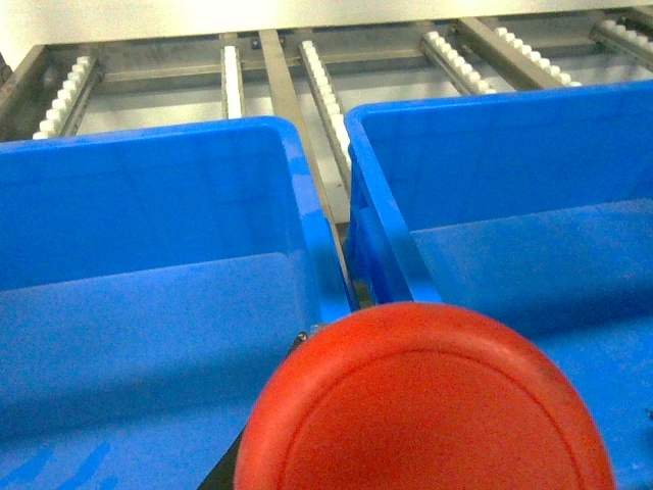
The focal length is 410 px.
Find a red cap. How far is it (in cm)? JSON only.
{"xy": [409, 395], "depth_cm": 6.8}
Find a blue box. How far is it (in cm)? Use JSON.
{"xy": [168, 259], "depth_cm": 42.2}
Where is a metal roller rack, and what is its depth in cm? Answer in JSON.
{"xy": [268, 70], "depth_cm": 73.2}
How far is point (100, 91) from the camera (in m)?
0.811
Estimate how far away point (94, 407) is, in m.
0.343
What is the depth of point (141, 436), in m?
0.328
